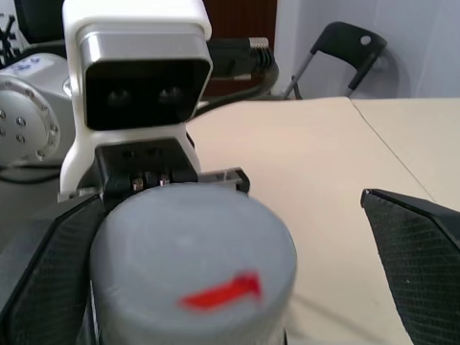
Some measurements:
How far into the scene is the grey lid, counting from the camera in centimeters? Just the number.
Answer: 8.3
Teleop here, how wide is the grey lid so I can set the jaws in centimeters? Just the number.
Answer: 4.6
